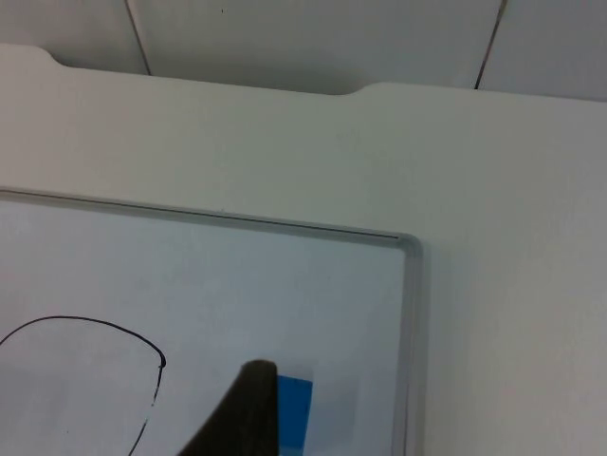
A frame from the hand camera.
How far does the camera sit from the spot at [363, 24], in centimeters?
Somewhere near 60.6 centimeters.

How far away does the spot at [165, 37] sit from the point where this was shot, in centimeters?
Roughly 66.6 centimeters.

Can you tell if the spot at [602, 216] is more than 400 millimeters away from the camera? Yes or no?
Yes

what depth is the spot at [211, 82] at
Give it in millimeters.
It's roughly 715 millimeters from the lens.

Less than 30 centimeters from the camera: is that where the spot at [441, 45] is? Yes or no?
No

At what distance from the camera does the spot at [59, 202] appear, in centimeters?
Looks like 59.0 centimeters.

